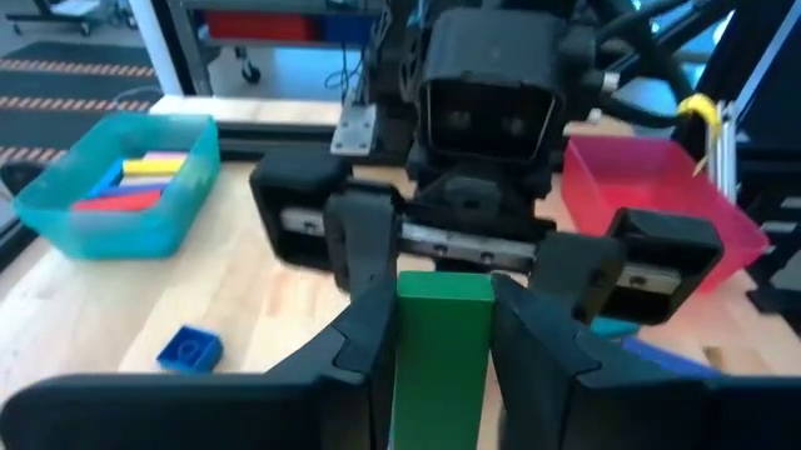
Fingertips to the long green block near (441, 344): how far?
14 mm
